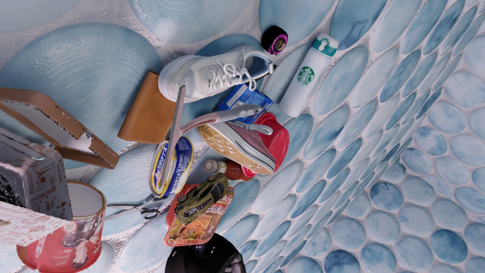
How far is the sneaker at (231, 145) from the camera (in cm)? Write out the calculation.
Edges: (197, 127), (275, 169)
Physical size parallel to the image plane ≈ 20.9 cm
Apparent size = √((275 − 197)² + (169 − 127)²) = 89 px
Focal length ≈ 350 px
Depth = focal length × physical size / apparent size = 350 × 20.9 / 89 = 82.2 cm
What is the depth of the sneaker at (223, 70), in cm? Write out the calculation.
Edges: (157, 85), (273, 61)
Physical size parallel to the image plane ≈ 21.8 cm
Apparent size = √((273 − 157)² + (85 − 61)²) = 118 px
Depth = focal length × physical size / apparent size = 350 × 21.8 / 118 = 64.7 cm
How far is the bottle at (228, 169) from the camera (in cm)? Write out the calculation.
Edges: (205, 161), (252, 177)
Physical size parallel to the image plane ≈ 13.8 cm
Apparent size = √((252 − 205)² + (177 − 161)²) = 50 px
Depth = focal length × physical size / apparent size = 350 × 13.8 / 50 = 96.6 cm
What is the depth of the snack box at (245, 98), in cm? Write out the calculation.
Edges: (213, 110), (273, 102)
Physical size parallel to the image plane ≈ 14.4 cm
Apparent size = √((273 − 213)² + (110 − 102)²) = 61 px
Depth = focal length × physical size / apparent size = 350 × 14.4 / 61 = 82.6 cm
